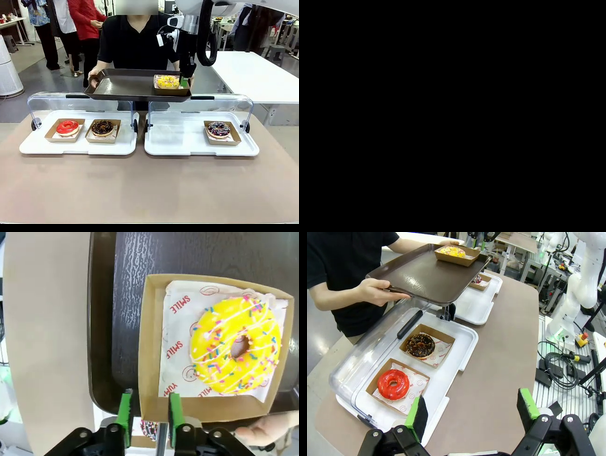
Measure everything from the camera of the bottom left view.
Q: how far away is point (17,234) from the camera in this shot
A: about 35.1 cm
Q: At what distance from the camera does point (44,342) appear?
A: about 41.4 cm
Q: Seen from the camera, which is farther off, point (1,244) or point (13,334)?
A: point (1,244)
